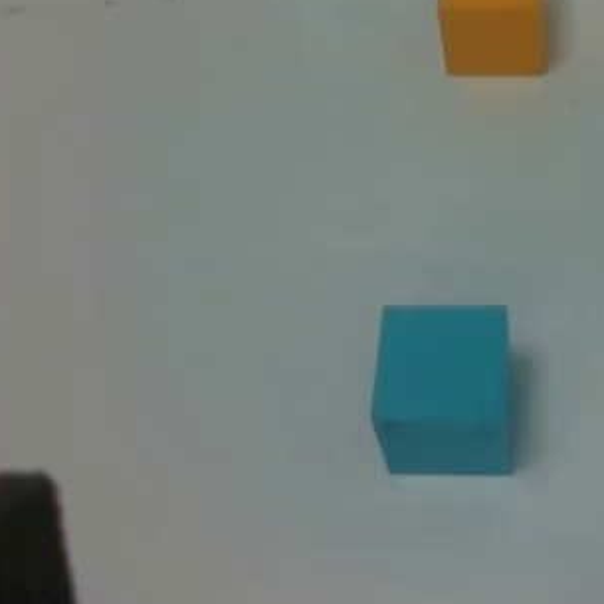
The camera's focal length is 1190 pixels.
Query: What's the blue block at (x=444, y=391)'s width?
Result: I'd say 4.2 centimetres.
Query: how far is the blue block at (x=444, y=391) from the orange block at (x=494, y=4) in real life
Result: Around 17.8 centimetres, point to point.
